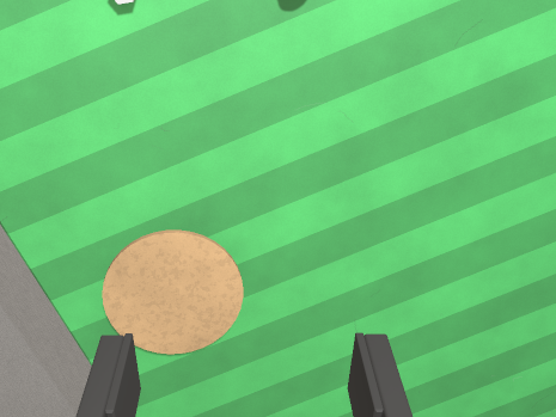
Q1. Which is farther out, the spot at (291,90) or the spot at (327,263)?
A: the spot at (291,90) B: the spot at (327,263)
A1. B

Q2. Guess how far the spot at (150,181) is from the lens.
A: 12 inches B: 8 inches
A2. A

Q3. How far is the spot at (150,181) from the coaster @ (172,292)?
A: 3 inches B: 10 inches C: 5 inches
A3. A

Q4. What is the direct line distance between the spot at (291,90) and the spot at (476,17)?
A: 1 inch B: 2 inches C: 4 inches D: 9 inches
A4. C

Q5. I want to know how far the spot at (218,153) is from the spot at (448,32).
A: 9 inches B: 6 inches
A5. B

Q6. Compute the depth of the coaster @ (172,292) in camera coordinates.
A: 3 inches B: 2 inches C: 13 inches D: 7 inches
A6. C

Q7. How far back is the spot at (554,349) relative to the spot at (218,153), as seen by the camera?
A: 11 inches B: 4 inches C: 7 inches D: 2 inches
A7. B

